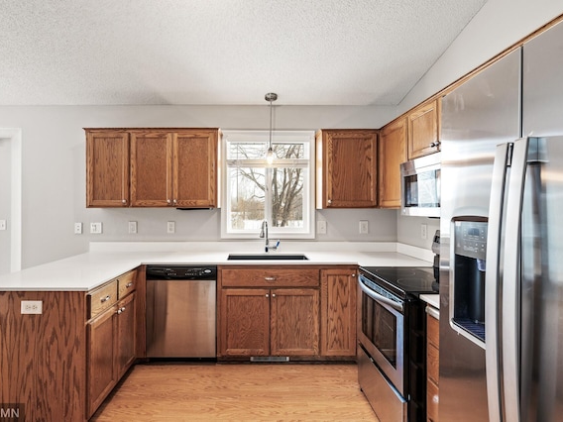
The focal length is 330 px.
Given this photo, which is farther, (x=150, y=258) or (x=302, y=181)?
(x=302, y=181)

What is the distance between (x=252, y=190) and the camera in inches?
142

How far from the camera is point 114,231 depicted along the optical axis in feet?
11.3

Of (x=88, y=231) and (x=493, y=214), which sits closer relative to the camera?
(x=493, y=214)

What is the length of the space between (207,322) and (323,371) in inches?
42.2

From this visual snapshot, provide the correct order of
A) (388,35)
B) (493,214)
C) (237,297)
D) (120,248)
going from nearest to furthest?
1. (493,214)
2. (388,35)
3. (237,297)
4. (120,248)

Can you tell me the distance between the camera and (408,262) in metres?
2.84

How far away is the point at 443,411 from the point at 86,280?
201cm

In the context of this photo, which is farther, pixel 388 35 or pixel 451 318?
pixel 388 35

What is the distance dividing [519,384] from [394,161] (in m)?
2.28

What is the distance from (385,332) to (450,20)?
2.06 meters

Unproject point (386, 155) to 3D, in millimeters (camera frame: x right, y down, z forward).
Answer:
(967, -521, 3058)

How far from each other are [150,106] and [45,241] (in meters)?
1.82

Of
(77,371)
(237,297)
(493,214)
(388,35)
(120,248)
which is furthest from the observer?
(120,248)

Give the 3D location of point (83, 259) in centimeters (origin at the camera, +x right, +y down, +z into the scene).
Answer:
(-180, 44, 292)

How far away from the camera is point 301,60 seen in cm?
263

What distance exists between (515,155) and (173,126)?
3277 millimetres

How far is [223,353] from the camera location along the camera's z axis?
281 centimetres

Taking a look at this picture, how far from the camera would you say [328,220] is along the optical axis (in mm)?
3575

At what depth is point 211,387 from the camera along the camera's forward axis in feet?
8.12

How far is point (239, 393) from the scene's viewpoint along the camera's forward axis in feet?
7.90

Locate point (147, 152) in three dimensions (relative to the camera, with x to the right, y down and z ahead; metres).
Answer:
(-1.29, -0.57, 3.10)

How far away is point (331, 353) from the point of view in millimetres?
2856
